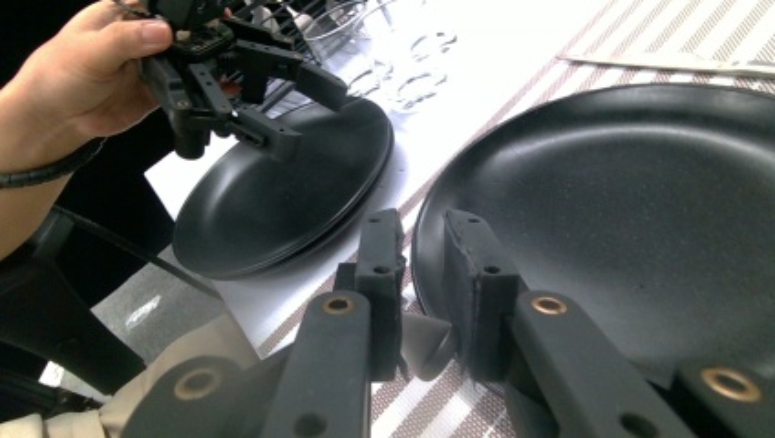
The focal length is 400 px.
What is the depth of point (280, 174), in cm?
37.6
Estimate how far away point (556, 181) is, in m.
0.247
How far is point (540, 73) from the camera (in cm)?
34.2
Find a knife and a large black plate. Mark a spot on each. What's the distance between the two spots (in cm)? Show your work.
Knife: at (660, 61), depth ≈ 28.8 cm
Large black plate: at (267, 205), depth ≈ 34.9 cm
Difference across the image ≈ 32.3 cm
Depth difference = 34.9 − 28.8 = 6.1 cm
Distance = √(difference across the image² + depth difference²) = √(32.3² + 6.1²) = 32.9 cm
